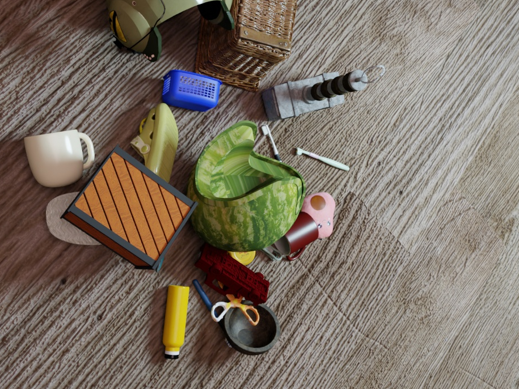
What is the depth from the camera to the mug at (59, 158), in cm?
97.2
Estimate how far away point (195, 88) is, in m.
1.065
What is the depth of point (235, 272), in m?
1.062
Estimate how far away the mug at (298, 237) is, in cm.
118.4
